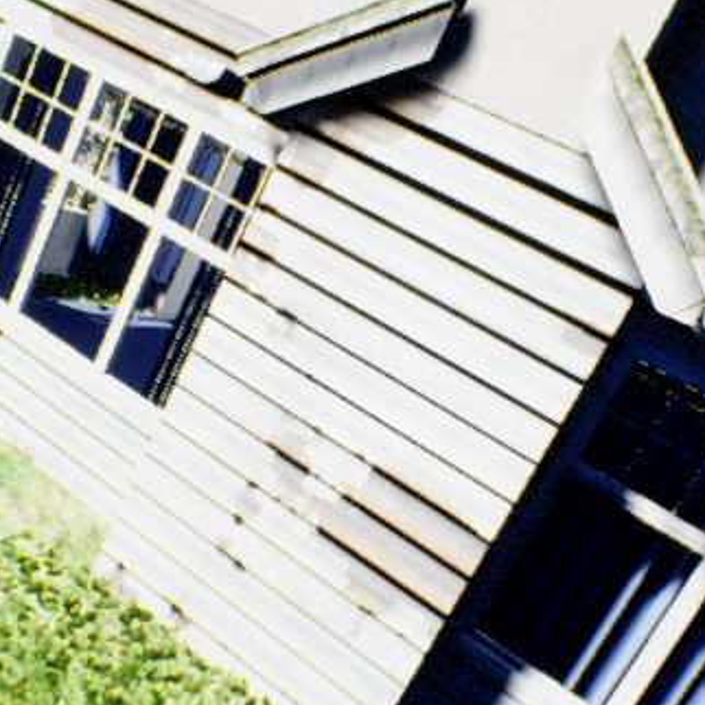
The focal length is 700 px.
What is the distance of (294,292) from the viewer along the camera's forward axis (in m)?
3.87

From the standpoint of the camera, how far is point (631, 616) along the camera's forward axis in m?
4.12

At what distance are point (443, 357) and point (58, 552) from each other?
2.75m

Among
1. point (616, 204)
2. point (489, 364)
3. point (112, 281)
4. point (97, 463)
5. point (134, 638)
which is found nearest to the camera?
point (616, 204)

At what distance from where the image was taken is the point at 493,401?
3.44 metres

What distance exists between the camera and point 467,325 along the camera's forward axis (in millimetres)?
3498

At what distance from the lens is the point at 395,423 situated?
144 inches

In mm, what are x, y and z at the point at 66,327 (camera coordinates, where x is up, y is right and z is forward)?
(281, -3318, 8403)

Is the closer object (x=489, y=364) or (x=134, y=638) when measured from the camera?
(x=489, y=364)

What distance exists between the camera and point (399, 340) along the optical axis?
11.9 ft

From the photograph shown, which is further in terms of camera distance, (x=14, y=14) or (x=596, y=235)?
(x=14, y=14)

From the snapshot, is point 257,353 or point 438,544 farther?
point 257,353

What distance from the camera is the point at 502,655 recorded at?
406cm

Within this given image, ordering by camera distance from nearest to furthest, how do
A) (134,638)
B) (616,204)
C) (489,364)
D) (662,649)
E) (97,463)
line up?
(616,204)
(489,364)
(662,649)
(134,638)
(97,463)

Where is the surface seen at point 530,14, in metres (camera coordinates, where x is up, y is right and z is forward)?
(1.62, 0.87, 3.38)

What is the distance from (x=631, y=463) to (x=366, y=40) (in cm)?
263

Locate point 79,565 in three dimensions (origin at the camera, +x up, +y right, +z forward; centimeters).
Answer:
(-135, -170, 446)

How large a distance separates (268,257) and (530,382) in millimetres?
1595

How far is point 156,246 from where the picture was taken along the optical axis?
16.4 feet

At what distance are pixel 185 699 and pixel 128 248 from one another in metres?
7.85

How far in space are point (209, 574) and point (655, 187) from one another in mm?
3150

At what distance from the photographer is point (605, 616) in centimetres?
412

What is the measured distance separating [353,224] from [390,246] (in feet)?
0.80
